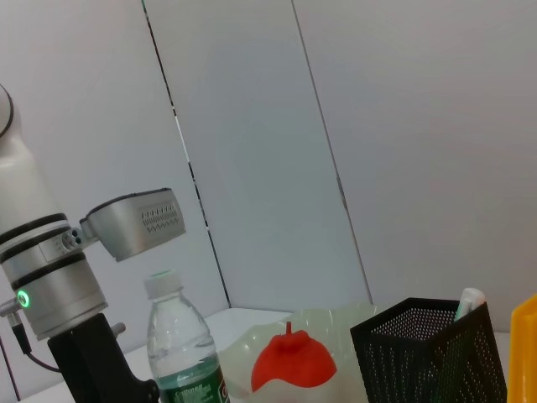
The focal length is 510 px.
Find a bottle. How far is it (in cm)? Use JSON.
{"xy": [181, 348], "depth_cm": 44.4}
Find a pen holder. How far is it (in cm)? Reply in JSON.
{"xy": [418, 356], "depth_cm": 33.3}
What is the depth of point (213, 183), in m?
0.975
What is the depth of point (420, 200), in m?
0.618
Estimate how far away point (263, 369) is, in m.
0.502
